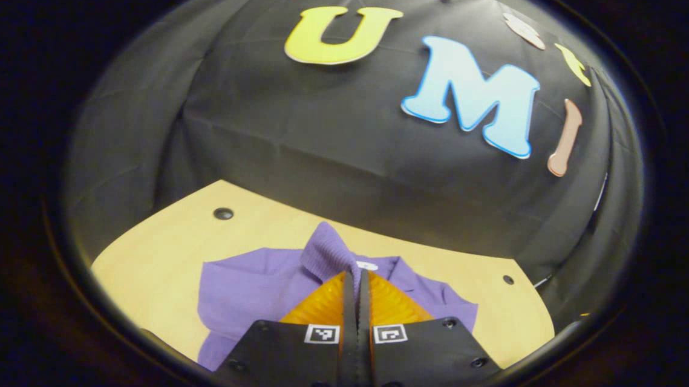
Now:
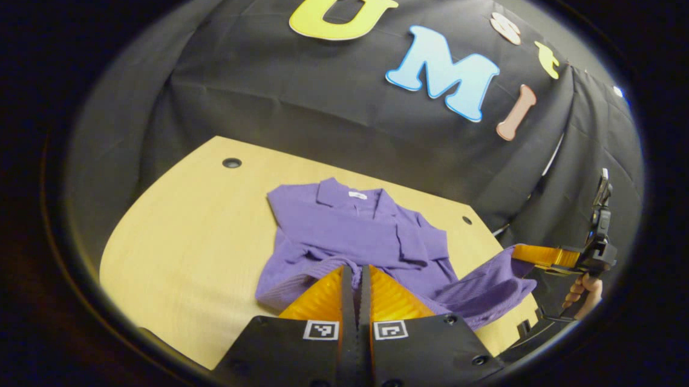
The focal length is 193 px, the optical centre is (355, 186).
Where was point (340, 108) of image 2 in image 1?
[347, 152]
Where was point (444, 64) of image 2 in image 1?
[474, 82]
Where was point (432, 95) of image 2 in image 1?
[466, 126]
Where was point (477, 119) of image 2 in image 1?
[525, 154]
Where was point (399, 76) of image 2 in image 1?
[419, 104]
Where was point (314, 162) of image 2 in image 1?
[320, 218]
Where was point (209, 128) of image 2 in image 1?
[216, 170]
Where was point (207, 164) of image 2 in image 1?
[196, 213]
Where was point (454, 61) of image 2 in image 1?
[485, 76]
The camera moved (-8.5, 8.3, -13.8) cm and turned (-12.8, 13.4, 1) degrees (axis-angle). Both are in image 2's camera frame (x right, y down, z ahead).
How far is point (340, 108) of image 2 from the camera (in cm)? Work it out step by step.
In image 1: (347, 152)
Lens distortion: too large to triangulate
Depth by eye ≈ 58.8 cm
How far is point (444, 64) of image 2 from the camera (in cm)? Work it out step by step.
In image 1: (474, 82)
Lens distortion: too large to triangulate
Depth by eye ≈ 49.8 cm
